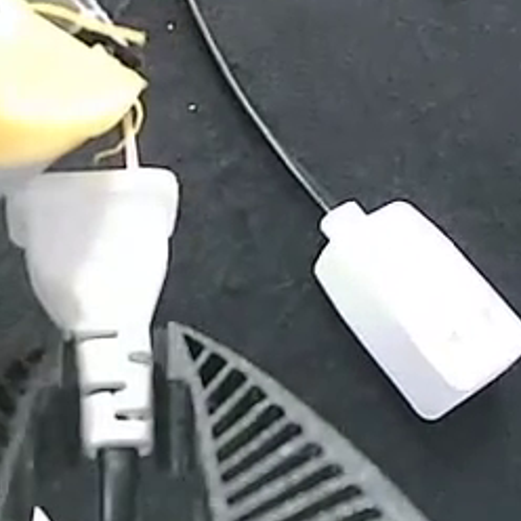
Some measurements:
[request] Give the depth of the white plug @ (425, 314) relative to the camera. Don't use digits.
[reply] Twenty-three centimetres
[request] I'd like the real length of the white plug @ (425, 314), please. Don't use digits.
[reply] Five centimetres
[request] Not the length, the width: how wide is the white plug @ (425, 314)? Don't use digits.
[reply] Three centimetres
